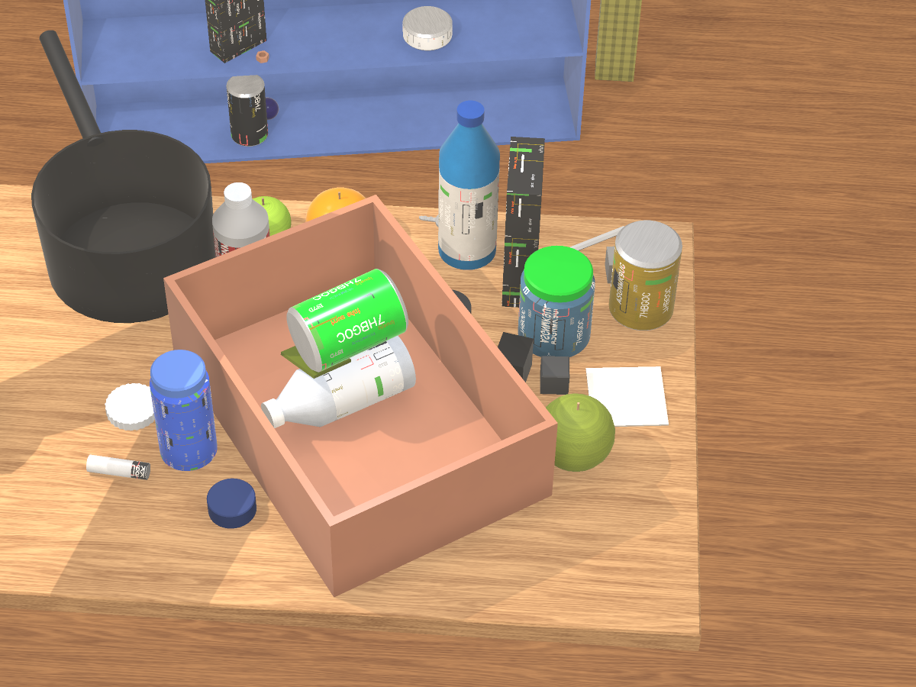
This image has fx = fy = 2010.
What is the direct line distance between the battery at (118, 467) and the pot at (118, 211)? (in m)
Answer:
0.40 metres
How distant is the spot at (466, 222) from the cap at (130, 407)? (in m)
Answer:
0.43 metres
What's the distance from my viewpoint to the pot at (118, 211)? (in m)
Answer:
2.39 metres
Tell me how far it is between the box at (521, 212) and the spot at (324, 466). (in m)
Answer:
0.35 metres
